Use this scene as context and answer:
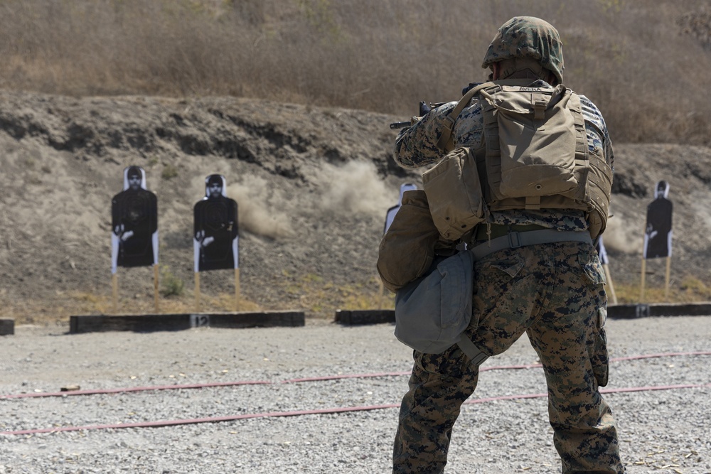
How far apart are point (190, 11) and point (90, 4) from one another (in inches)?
100

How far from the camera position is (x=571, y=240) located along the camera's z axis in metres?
2.79

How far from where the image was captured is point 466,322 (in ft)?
8.86

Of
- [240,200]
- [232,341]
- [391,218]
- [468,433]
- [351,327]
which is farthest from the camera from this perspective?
[240,200]

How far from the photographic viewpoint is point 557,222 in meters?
2.77

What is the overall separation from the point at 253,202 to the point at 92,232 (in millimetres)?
2726

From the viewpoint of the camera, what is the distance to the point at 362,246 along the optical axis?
1270 centimetres

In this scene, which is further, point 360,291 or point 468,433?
point 360,291

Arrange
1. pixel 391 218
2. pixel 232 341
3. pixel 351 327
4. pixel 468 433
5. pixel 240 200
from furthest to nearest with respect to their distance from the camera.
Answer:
1. pixel 240 200
2. pixel 391 218
3. pixel 351 327
4. pixel 232 341
5. pixel 468 433

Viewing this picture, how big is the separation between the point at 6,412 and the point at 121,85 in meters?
11.7

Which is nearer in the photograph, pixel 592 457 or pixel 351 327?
pixel 592 457

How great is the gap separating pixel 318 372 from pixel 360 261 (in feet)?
20.1

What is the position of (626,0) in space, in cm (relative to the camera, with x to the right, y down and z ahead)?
(1086, -948, 2898)

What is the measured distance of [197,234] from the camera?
32.4ft

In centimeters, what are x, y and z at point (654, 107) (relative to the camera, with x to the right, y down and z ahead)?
(822, -356, 1991)

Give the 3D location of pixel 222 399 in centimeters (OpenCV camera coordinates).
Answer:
(-94, 115, 512)

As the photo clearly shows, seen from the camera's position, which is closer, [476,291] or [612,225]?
[476,291]

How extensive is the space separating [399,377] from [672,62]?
21418mm

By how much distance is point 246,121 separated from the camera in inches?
565

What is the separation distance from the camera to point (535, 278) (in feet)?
8.95

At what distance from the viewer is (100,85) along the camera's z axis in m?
15.0

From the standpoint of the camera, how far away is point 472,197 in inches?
106

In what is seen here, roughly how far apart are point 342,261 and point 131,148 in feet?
14.8
